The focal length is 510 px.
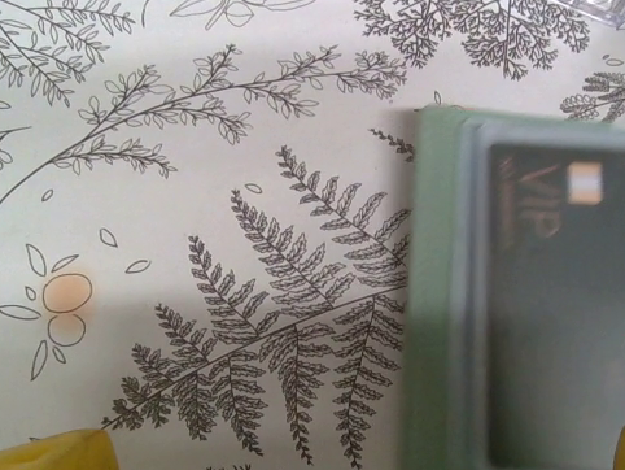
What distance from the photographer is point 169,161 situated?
15.4 centimetres

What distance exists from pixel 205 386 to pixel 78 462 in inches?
1.95

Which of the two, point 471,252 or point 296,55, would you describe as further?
point 296,55

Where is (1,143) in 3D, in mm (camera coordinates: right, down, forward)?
(-90, -26, 156)

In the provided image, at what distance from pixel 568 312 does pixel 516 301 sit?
0.014 metres

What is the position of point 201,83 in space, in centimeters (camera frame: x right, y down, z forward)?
(-3.4, -4.7, 16.3)

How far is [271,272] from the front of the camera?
14.3cm

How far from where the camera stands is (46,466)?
0.253 feet

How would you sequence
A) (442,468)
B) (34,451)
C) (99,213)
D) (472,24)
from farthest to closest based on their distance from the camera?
(472,24) > (99,213) > (442,468) > (34,451)

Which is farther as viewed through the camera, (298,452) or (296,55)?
(296,55)

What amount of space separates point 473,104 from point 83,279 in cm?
12.8

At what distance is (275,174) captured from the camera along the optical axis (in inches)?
6.03

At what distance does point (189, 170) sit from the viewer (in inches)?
6.04

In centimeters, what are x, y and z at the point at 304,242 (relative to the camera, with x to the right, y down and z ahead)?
(-0.2, 0.2, 14.6)

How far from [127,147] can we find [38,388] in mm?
71

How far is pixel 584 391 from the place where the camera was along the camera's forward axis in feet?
0.406

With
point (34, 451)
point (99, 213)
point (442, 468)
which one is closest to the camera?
point (34, 451)

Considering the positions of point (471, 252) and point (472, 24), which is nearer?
point (471, 252)

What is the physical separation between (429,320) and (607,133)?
0.265 ft

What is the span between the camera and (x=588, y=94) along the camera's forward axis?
0.536 feet

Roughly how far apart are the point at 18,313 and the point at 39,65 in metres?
0.077

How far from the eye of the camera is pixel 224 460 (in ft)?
0.417

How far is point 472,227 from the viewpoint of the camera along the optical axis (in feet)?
0.458
